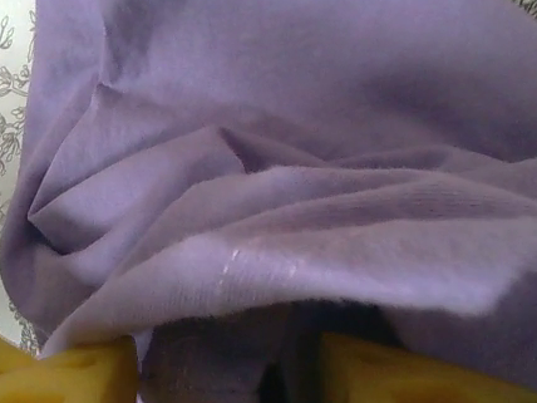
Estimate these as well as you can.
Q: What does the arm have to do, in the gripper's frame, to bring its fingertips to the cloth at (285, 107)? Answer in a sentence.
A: It's 0.021m right, 0.021m up and 0.089m forward.
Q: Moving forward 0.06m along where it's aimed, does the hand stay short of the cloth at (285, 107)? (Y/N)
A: Y.
